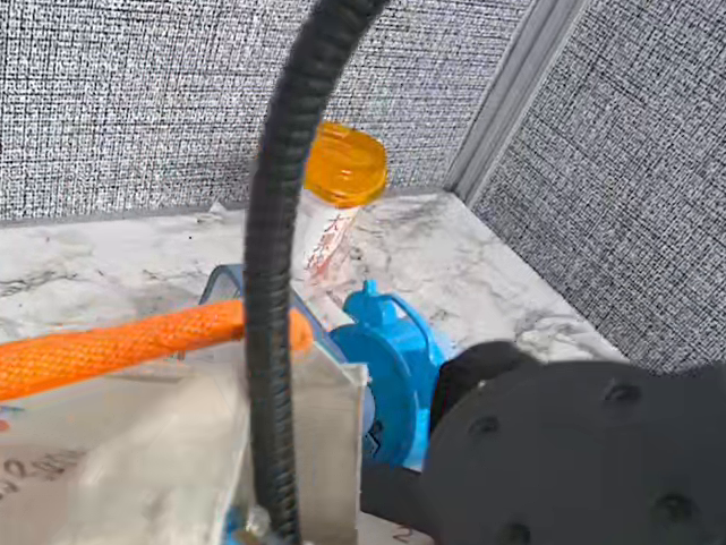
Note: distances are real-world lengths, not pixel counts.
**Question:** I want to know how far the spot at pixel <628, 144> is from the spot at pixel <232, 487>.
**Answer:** Approximately 837 millimeters.

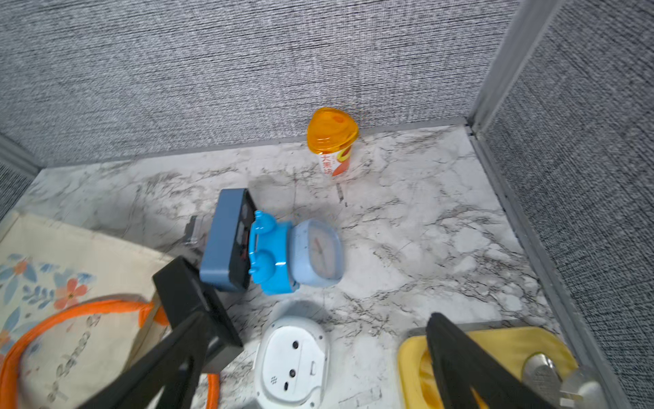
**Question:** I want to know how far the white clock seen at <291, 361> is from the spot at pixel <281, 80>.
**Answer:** Approximately 437 millimeters.

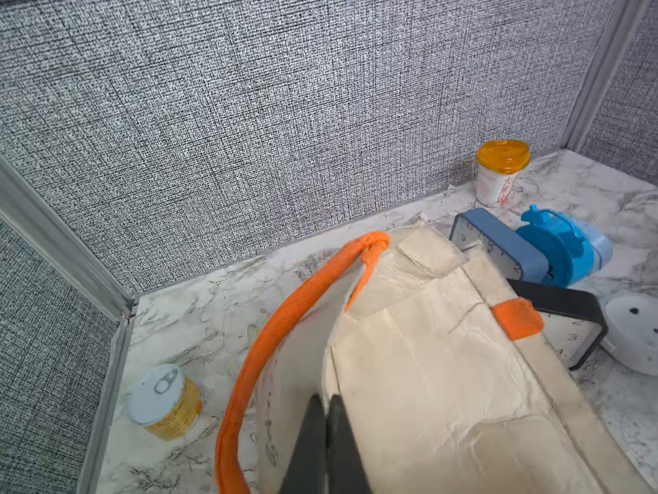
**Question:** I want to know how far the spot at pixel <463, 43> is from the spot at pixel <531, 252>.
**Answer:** Approximately 408 millimeters.

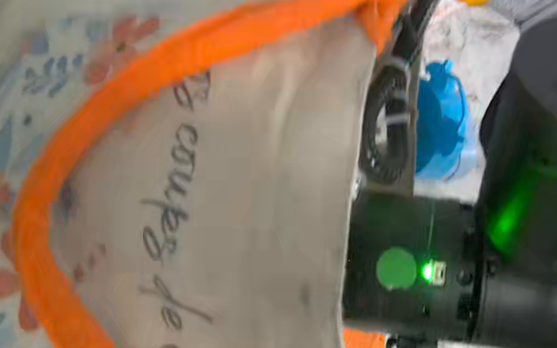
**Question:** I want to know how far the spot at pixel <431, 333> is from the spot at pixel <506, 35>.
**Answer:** Approximately 762 millimeters.

